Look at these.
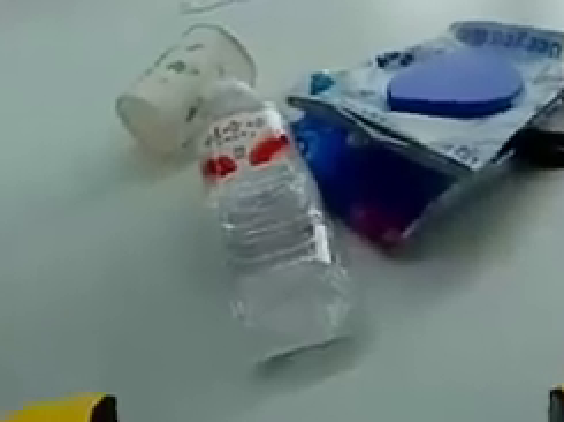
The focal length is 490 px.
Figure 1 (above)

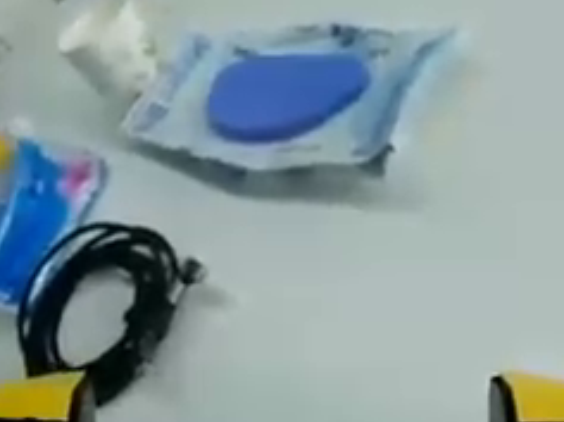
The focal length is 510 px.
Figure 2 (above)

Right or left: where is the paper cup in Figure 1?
left

